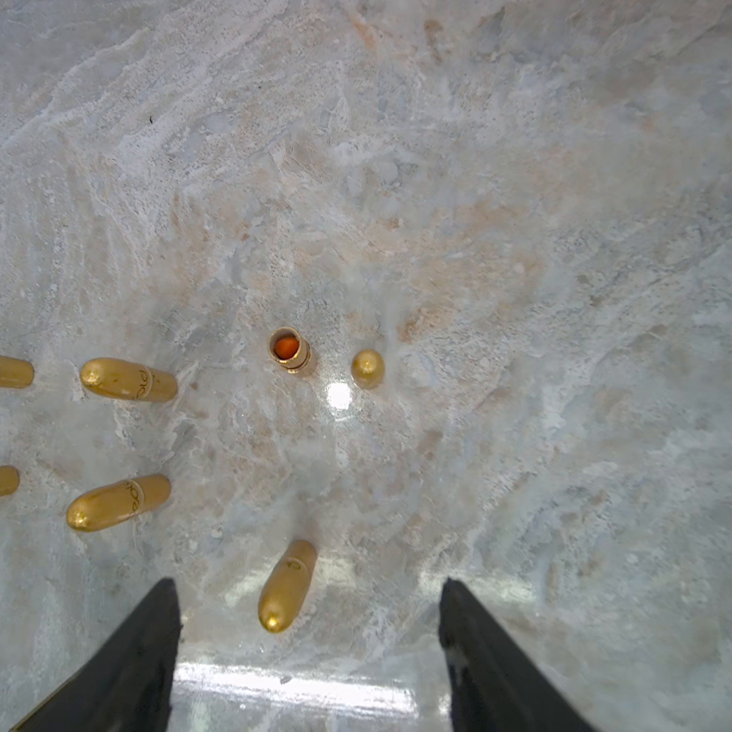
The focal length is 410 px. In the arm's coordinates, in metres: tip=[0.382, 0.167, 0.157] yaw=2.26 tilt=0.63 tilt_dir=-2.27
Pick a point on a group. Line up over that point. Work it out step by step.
Group: pixel (129, 379)
Going straight down, the gripper lands at: (350, 501)
Gap right in the picture ≈ -0.108 m
Gap up in the picture ≈ 0.061 m
Picture right, in the arm's axes = (cos(yaw), sin(yaw)) = (cos(2.26), sin(2.26)) = (-0.636, 0.772)
Picture up, in the arm's axes = (-sin(yaw), cos(yaw)) = (-0.772, -0.636)
Move = gap right × picture right + gap up × picture up = -0.108 × (-0.636, 0.772) + 0.061 × (-0.772, -0.636) = (0.022, -0.122) m
Goal = tip + move = (0.382, 0.167) + (0.022, -0.122) = (0.404, 0.045) m
Length of the move = √(0.022² + (-0.122)²) = 0.124 m
Already lined up (within 0.02 m)? 0.124 ≥ 0.02, so no
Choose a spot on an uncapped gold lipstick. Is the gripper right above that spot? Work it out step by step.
Uncapped gold lipstick: pixel (290, 351)
Going straight down, the gripper lands at: (350, 501)
Gap right in the picture ≈ -0.025 m
Gap up in the picture ≈ 0.072 m
Picture right, in the arm's axes = (cos(yaw), sin(yaw)) = (cos(2.26), sin(2.26)) = (-0.636, 0.772)
Picture up, in the arm's axes = (-sin(yaw), cos(yaw)) = (-0.772, -0.636)
Move = gap right × picture right + gap up × picture up = -0.025 × (-0.636, 0.772) + 0.072 × (-0.772, -0.636) = (-0.040, -0.065) m
Goal = tip + move = (0.382, 0.167) + (-0.040, -0.065) = (0.342, 0.102) m
Length of the move = √((-0.040)² + (-0.065)²) = 0.076 m
Lined up (within 0.02 m)? 0.076 ≥ 0.02, so no
